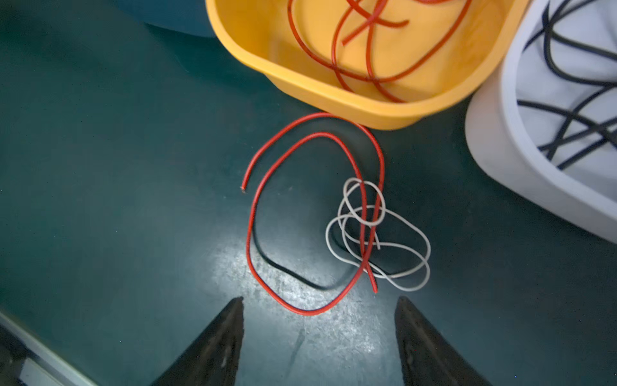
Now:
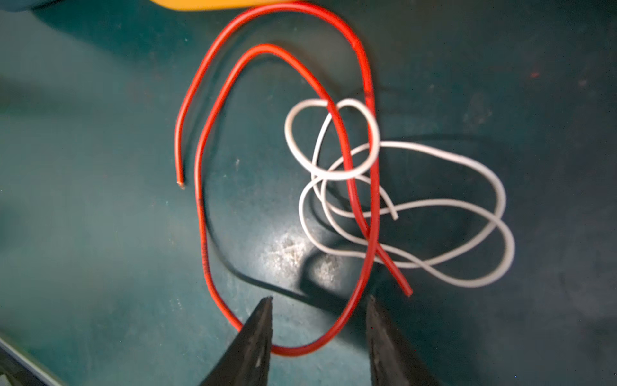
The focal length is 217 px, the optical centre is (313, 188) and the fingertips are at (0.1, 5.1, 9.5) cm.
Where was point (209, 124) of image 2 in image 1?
[281, 160]
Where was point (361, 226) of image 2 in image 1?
[361, 249]
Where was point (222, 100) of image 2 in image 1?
[293, 149]
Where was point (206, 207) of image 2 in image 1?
[257, 209]
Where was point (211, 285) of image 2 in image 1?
[249, 259]
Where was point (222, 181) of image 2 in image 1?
[275, 196]
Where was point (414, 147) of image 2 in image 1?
[396, 215]
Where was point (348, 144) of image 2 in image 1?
[366, 203]
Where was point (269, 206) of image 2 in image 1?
[303, 222]
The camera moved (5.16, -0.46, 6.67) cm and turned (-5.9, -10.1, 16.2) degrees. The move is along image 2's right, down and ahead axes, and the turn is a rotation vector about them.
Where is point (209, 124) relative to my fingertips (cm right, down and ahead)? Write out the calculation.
In image 1: (281, 160)
Lens distortion: small
Corrected for the turn = (281, 160) rotated by (5.9, 10.1, -16.2) degrees = (309, 142)
Shift in x = 309 - 209 = 100 px
Pixels from centre = 309 - 313 = -4 px
Depth = (focal length * move right - pixels from centre * move ahead) / shift = (217 * 5.16 - (-4) * 6.67) / 100 = (1119.72 - (-26.68)) / 100 = 1146.4 / 100 = 11.5 cm
Right of the camera ~ -5.5 cm
Down from the camera ~ -3.2 cm
From the fingertips = (right, down, depth) - fingertips = (-5.5, -3.2, 11.5) - (0.1, 5.1, 9.5) = (-5.6, -8.3, 2.0) cm
Between the fingers? no
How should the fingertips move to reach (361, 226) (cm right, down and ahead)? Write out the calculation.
In image 1: (361, 249)
Lens distortion: small
Corrected for the turn = (361, 249) rotated by (5.9, 10.1, -16.2) degrees = (414, 207)
Shift in x = 414 - 361 = 53 px
Pixels from centre = 414 - 313 = 101 px
Depth = (focal length * move right - pixels from centre * move ahead) / shift = (217 * 5.16 - 101 * 6.67) / 53 = (1119.72 - 673.67) / 53 = 446.05 / 53 = 8.4 cm
Right of the camera = (x - centre x) * depth / focal length = (361 - 313) * 8.4 / 217 = 1.9 cm
Down from the camera = (y - centre y) * depth / focal length = (226 - 188) * 8.4 / 217 = 1.5 cm
From the fingertips = (right, down, depth) - fingertips = (1.9, 1.5, 8.4) - (0.1, 5.1, 9.5) = (1.8, -3.6, -1.1) cm
Between the fingers? no
